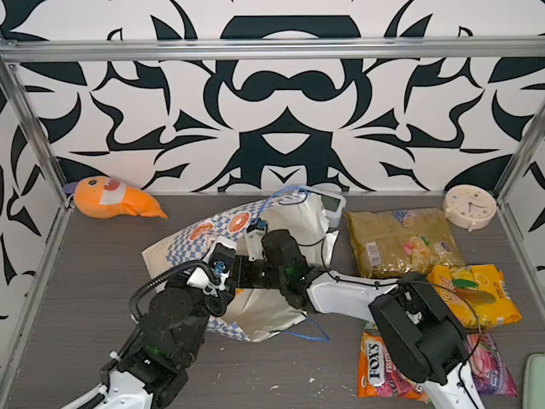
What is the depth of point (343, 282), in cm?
74.6
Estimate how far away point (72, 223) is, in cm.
121.7
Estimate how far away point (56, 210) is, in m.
1.281
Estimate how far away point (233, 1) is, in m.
0.896
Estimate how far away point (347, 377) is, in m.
0.909
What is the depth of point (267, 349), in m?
0.957
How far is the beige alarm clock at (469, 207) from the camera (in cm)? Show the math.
Edges: (444, 197), (494, 217)
Physical span ~ 13.0 cm
Span in the image = sqrt((494 - 444)**2 + (217 - 197)**2) = 54 px
Focal length ~ 460 px
Distance = focal length * physical span / span in the image = 460 * 13.0 / 54 = 110.7 cm
